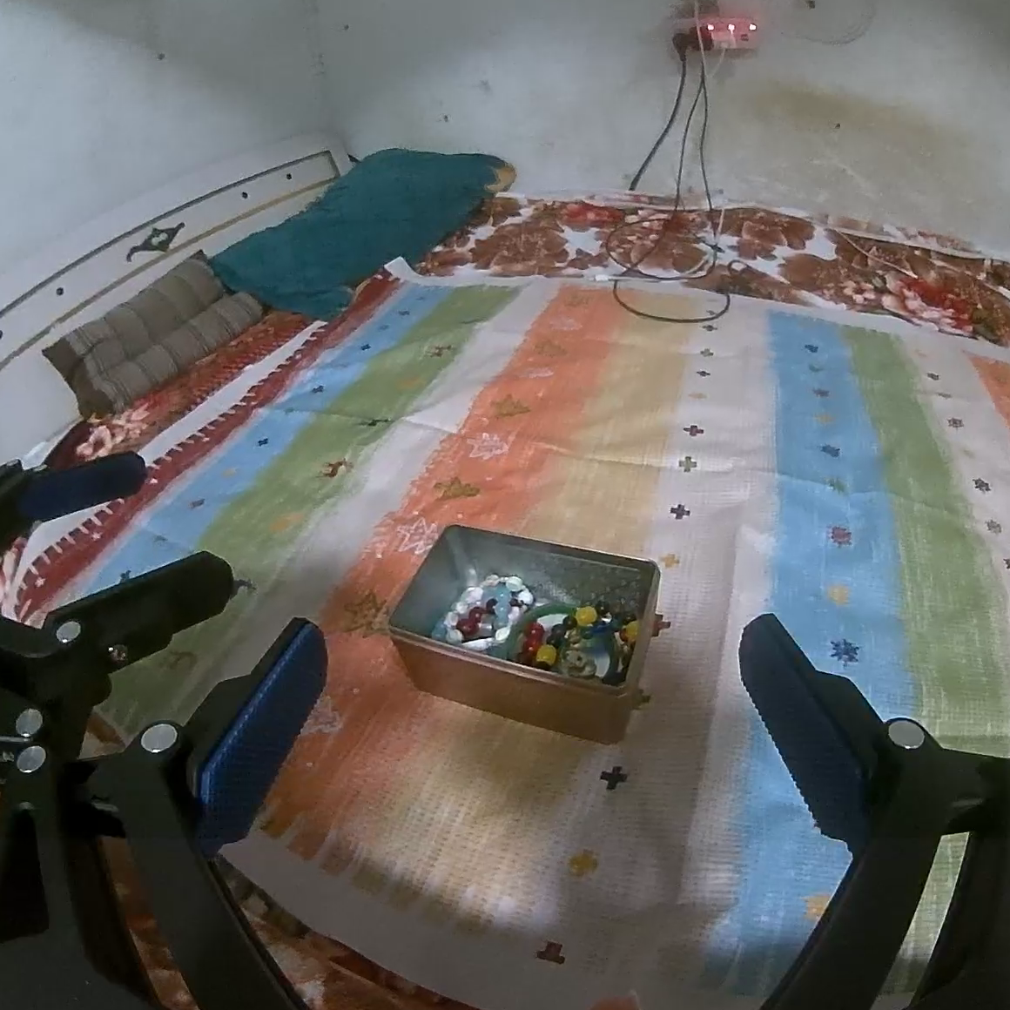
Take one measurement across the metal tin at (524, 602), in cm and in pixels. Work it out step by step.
Actual size: about 11.2 cm
Edge pixels: (503, 716), (537, 540)
Apparent size = sqrt((537 - 503)^2 + (716 - 540)^2) = 179 px
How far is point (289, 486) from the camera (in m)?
0.494
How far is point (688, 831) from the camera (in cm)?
23.8
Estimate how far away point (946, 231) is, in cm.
78.4
